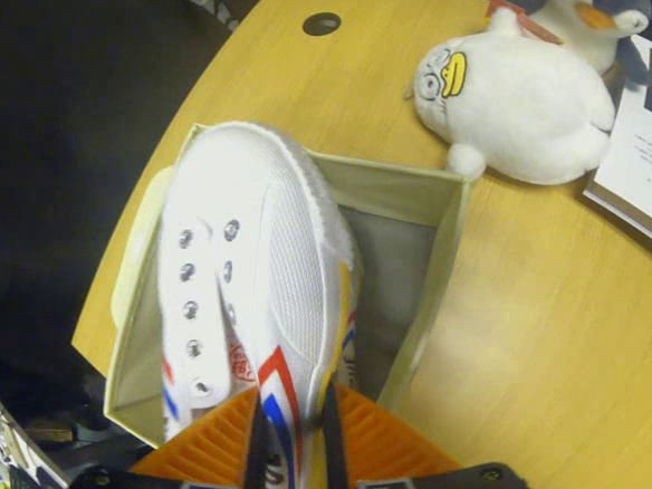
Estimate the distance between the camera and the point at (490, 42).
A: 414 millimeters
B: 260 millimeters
B
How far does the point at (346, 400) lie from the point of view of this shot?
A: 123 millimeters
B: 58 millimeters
A
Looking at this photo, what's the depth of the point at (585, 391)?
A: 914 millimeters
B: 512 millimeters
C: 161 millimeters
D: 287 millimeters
D
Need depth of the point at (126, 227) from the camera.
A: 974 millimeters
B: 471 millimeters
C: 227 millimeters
B
